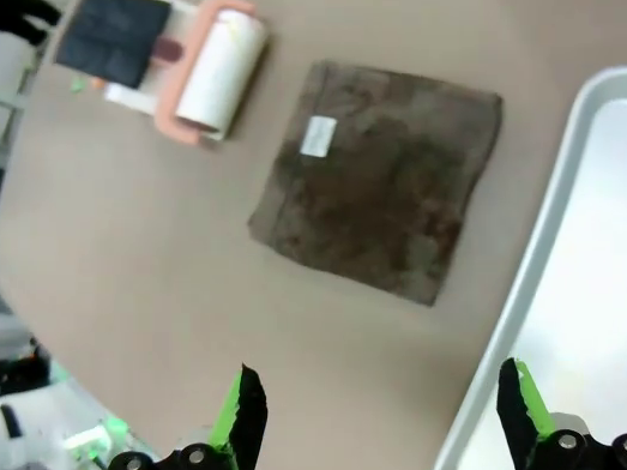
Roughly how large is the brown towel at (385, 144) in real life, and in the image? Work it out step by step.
Actual size ≈ 16.3 cm
Edges: (338, 273), (411, 75)
Size in pixels = sqrt((411 - 338)^2 + (273 - 75)^2) = 211 px
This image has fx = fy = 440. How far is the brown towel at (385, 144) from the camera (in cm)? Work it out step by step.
Distance = focal length * actual size / size in pixels = 440 * 16.3 / 211 = 34.0 cm
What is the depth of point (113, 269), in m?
0.428
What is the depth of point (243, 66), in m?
0.352
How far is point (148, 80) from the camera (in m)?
0.335
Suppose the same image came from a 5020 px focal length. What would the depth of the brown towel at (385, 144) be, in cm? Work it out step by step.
Distance = focal length * actual size / size in pixels = 5020 * 16.3 / 211 = 387.8 cm
